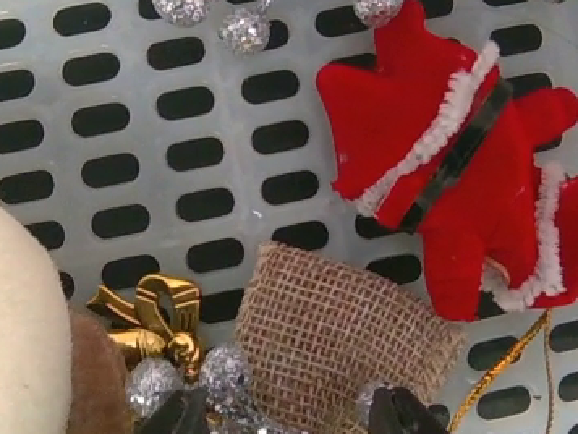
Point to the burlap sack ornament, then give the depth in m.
329,337, 0.11 meters
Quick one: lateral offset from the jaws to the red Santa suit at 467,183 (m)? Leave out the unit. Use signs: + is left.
-0.03
